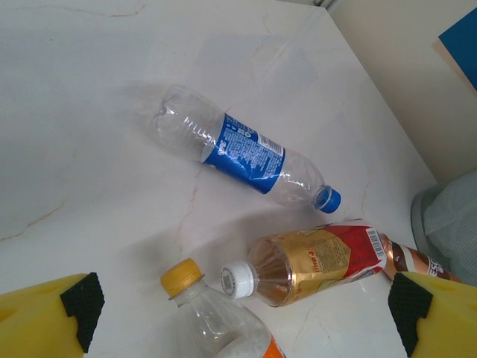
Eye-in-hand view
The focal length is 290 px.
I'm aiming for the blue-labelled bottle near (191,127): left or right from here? It's left for the blue-labelled bottle near (191,127).
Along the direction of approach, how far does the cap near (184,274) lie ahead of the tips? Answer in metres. Close to 0.097 metres.
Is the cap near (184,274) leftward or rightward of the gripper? Left, no doubt.
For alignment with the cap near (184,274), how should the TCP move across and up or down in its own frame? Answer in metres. The gripper should go 0.043 metres to the left and 0.087 metres down.
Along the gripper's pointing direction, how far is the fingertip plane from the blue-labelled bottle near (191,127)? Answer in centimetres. The blue-labelled bottle near (191,127): 20.8 centimetres.
